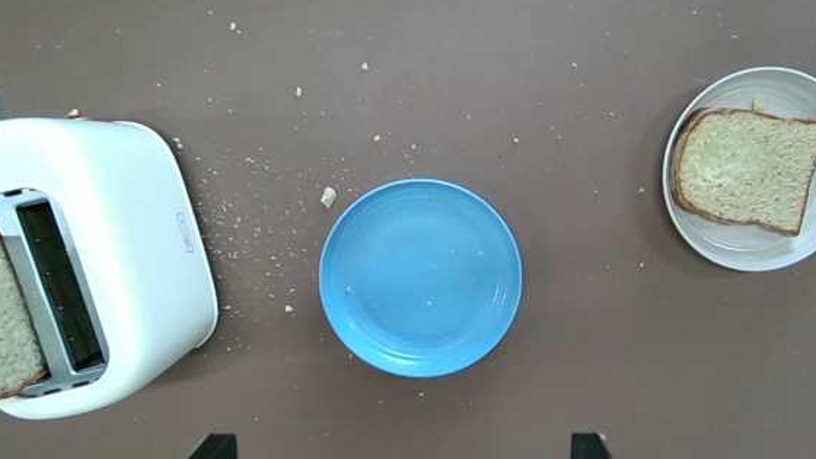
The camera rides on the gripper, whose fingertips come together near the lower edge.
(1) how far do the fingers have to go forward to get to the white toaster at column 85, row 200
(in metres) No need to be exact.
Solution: 0.24 m
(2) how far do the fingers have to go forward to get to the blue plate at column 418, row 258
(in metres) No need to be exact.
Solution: 0.40 m
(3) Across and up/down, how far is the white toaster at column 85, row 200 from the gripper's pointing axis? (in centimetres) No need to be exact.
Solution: left by 24 cm; up by 6 cm
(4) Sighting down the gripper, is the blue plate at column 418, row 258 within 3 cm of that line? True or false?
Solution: true
